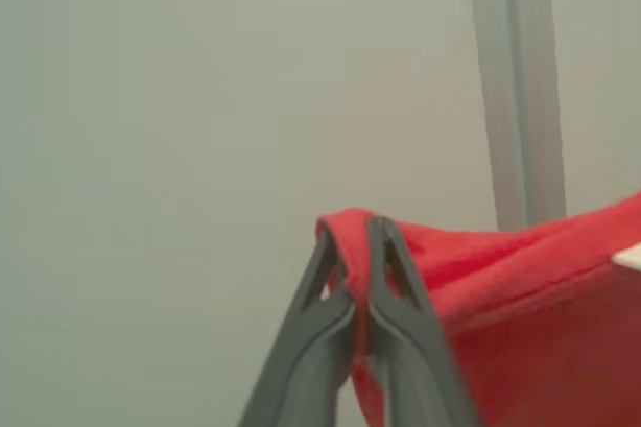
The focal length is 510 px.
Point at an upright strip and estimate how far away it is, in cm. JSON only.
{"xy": [512, 36], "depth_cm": 36.0}
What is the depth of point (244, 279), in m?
0.361
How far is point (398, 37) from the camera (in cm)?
34.8
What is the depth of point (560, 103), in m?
0.373
